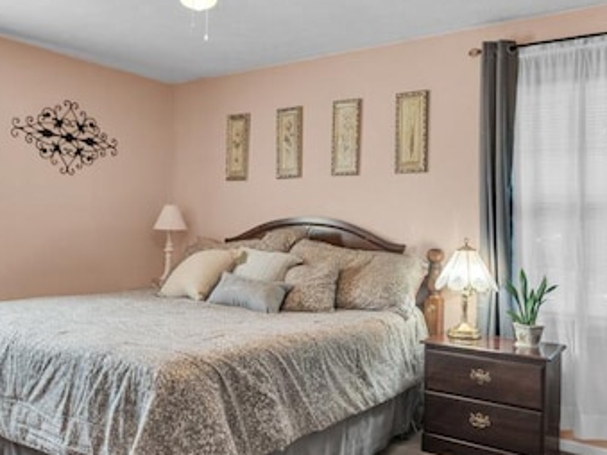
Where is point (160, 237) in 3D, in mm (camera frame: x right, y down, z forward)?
(-1292, 87, 5246)

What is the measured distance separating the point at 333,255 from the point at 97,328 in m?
1.74

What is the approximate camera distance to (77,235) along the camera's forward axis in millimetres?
4491

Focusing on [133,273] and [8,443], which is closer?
[8,443]

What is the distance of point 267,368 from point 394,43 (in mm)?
2592

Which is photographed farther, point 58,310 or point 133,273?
point 133,273

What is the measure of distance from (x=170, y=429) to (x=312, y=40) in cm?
287

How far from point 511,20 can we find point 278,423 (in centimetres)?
277

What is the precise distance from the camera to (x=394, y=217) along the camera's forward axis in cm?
410

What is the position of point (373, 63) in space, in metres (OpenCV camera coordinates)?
(0.48, -1.16, 4.20)

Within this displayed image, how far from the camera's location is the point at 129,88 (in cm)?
486

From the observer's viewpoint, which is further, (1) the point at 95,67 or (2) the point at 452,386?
(1) the point at 95,67

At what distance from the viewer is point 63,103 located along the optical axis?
14.2 feet

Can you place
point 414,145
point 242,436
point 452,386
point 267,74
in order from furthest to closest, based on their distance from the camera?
point 267,74, point 414,145, point 452,386, point 242,436

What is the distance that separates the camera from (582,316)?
341 centimetres

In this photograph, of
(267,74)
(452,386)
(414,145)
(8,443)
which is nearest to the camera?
(8,443)

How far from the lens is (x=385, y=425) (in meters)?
3.38

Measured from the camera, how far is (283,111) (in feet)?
15.1

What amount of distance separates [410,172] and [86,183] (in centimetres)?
247

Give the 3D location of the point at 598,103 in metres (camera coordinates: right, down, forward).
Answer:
(1.63, -0.69, 3.37)

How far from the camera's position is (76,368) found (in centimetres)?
234

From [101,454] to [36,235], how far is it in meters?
2.46

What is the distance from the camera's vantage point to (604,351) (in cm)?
338
